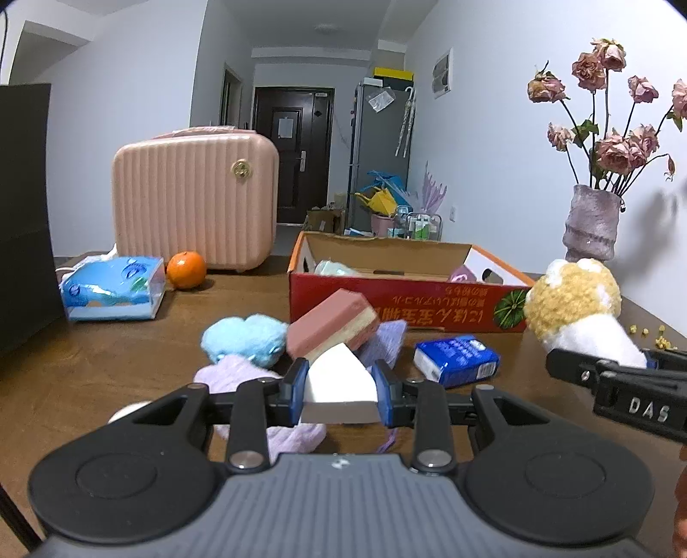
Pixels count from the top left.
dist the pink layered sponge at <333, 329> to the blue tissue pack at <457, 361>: 13.0 centimeters
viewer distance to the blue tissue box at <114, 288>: 32.6 centimeters
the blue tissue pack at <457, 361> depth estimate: 28.4 centimeters
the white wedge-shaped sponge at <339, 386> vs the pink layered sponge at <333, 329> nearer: the white wedge-shaped sponge
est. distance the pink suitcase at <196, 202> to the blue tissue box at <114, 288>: 20.8 centimeters
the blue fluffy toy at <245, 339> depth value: 27.9 centimeters
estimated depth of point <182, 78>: 205.2 centimeters
